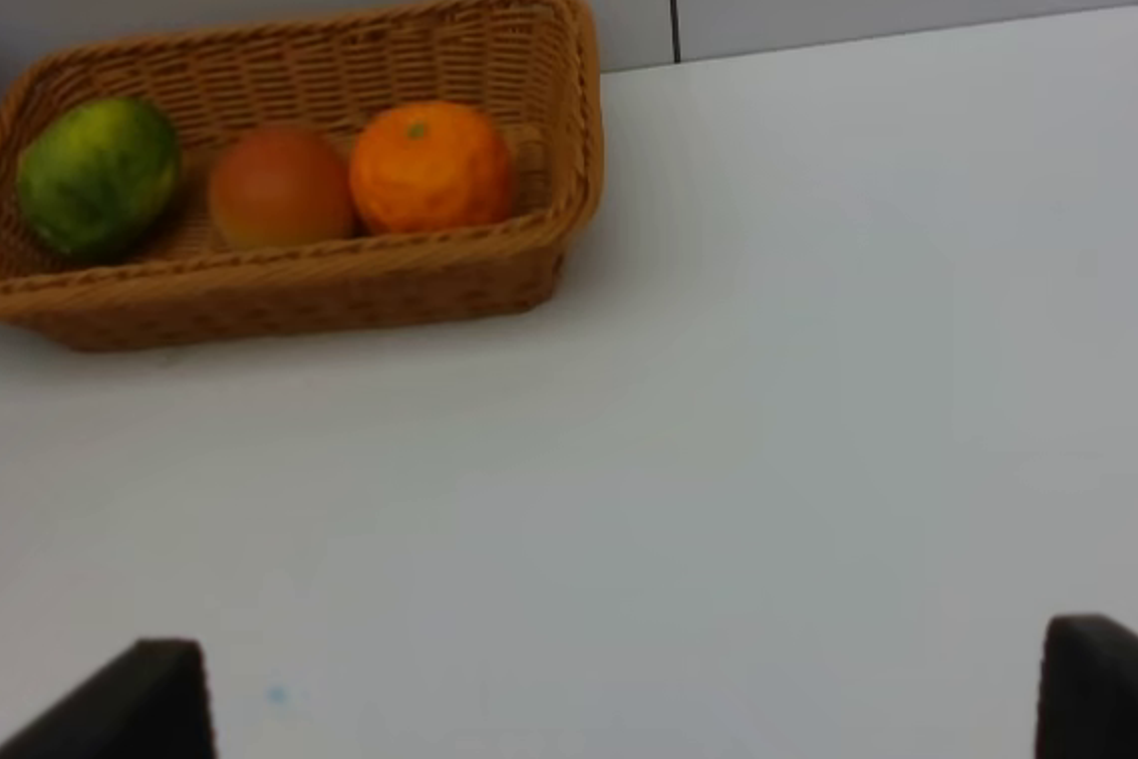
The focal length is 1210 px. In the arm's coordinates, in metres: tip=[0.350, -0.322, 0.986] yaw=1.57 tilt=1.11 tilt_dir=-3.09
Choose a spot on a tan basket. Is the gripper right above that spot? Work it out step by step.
Tan basket: pixel (286, 284)
Spot straight below the gripper: below the image
Offset right in the image ≈ -0.149 m
Offset up in the image ≈ 0.308 m
Image right, in the arm's axes = (cos(yaw), sin(yaw)) = (cos(1.57), sin(1.57)) = (0.001, 1.000)
Image up, in the arm's axes = (-sin(yaw), cos(yaw)) = (-1.000, 0.001)
Move = offset right × image right + offset up × image up = -0.149 × (0.001, 1.000) + 0.308 × (-1.000, 0.001) = (-0.308, -0.149) m
Goal = tip + move = (0.350, -0.322) + (-0.308, -0.149) = (0.042, -0.471) m
Length of the move = √((-0.308)² + (-0.149)²) = 0.342 m
Lined up (within 0.02 m)? 0.342 ≥ 0.02, so no
